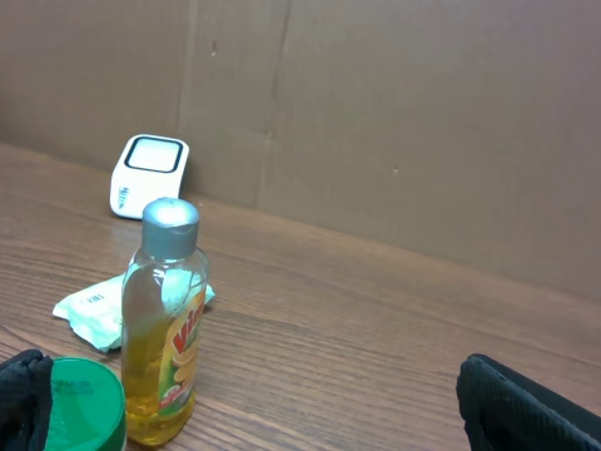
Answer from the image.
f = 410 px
Prompt: Scanning the image from right to left, would you reach the bottle at pixel [165, 274] before or after the gripper?
Response: after

Prompt: Would turning the camera right swing it toward or away from the green-lidded jar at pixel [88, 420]?
Response: away from

Prompt: The green-lidded jar lands on which side, left or right, if the image is flipped top-to-bottom?
Response: left

Prompt: Within the frame, could more equal-width items be lined up side by side to the left of the bottle at pixel [165, 274] than to its right?
Response: no

Prompt: Which side of the photo, bottom or top, should a crop start from so that the green-lidded jar disappears before the bottle at pixel [165, 274]?
Response: bottom

